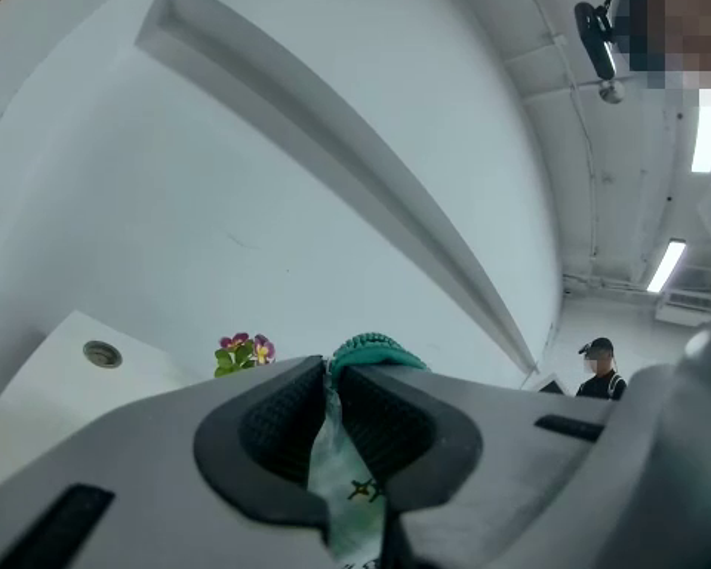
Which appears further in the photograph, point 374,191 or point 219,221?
point 374,191

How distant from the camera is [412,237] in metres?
0.915

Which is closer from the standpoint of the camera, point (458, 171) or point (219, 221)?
point (219, 221)

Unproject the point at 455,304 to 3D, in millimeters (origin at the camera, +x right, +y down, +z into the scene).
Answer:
(562, 122, 1234)

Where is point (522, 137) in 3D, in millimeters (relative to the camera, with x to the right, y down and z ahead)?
(1299, -1042, 1269)

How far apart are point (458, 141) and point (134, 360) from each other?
1.172m

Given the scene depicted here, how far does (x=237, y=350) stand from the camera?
0.353 m

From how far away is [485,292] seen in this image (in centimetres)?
130.8

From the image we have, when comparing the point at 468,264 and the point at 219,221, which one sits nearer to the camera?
the point at 219,221

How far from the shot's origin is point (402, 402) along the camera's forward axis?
0.075 meters

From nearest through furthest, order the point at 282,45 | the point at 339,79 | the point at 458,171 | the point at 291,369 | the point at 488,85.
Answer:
the point at 291,369 → the point at 282,45 → the point at 339,79 → the point at 458,171 → the point at 488,85

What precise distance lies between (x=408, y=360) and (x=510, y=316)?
1768 millimetres

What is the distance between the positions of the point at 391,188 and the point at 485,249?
0.572m

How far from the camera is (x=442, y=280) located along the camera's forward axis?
1.105m

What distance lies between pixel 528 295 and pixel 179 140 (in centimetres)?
234.5

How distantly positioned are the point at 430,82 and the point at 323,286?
2.790 ft

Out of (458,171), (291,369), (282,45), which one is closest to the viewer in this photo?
(291,369)

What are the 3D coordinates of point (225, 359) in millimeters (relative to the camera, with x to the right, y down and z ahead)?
(-208, 130, 330)

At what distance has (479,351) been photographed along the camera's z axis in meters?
1.625

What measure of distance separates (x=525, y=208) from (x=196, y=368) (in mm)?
1957

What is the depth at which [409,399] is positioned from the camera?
0.073 m

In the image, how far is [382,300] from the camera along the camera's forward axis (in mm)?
884

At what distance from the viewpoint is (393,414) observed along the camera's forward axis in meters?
0.078
